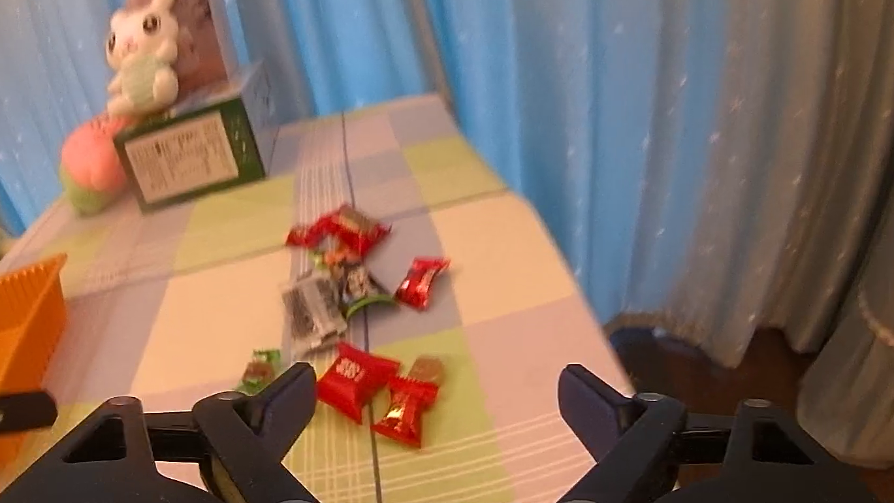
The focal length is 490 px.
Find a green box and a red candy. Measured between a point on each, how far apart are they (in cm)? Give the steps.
Green box: at (215, 143), depth ≈ 60.1 cm
Red candy: at (356, 375), depth ≈ 31.8 cm
Gap across the image ≈ 33.6 cm
Depth gap = 60.1 - 31.8 = 28.3 cm
Distance = √(gap across the image² + depth gap²) = √(33.6² + 28.3²) = 43.9 cm
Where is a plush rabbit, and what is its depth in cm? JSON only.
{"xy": [142, 42], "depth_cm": 54.0}
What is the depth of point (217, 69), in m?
0.670
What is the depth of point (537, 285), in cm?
40.2
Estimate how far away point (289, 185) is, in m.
0.618
